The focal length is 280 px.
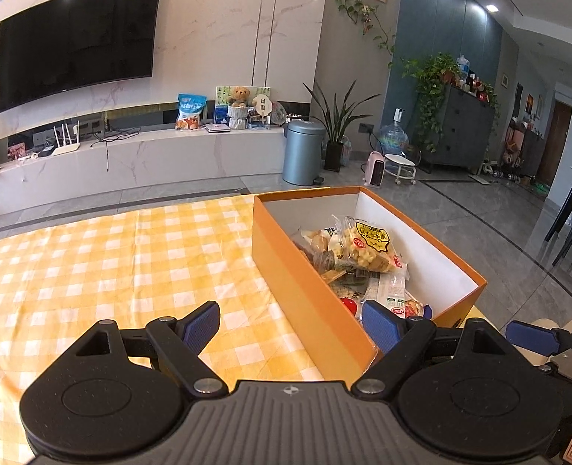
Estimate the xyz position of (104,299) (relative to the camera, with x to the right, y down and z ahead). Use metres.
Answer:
(-0.258, 0.094, 0.325)

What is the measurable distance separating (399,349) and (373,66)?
2354mm

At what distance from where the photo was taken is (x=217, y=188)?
1.55 m

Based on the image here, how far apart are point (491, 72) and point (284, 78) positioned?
2671 mm

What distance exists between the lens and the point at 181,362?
68 millimetres

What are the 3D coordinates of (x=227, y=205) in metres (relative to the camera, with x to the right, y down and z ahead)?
(-0.126, -0.058, 0.585)

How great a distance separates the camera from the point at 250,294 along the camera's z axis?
1.233ft

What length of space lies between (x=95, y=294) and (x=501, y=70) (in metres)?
4.19

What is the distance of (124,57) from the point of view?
3.825 feet

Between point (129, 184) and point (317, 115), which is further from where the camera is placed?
point (317, 115)

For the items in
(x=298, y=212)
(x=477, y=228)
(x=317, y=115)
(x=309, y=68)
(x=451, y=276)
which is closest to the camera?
(x=451, y=276)

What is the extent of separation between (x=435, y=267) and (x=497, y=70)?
145.21 inches

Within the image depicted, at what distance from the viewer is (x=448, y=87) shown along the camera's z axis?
1890mm

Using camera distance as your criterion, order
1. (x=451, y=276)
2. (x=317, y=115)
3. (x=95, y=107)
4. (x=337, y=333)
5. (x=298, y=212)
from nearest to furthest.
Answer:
(x=337, y=333) → (x=451, y=276) → (x=298, y=212) → (x=95, y=107) → (x=317, y=115)

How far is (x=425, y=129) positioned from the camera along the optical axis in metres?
2.17

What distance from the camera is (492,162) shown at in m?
2.74

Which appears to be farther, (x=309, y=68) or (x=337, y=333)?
(x=309, y=68)

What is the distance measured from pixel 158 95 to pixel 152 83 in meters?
0.10

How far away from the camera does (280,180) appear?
174.7cm

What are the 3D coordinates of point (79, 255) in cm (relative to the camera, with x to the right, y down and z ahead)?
(-36.4, 3.9, 38.9)

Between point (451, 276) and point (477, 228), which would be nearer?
point (451, 276)

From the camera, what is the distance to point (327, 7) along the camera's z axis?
149.3 cm

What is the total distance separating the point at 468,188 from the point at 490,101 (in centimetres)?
112.2
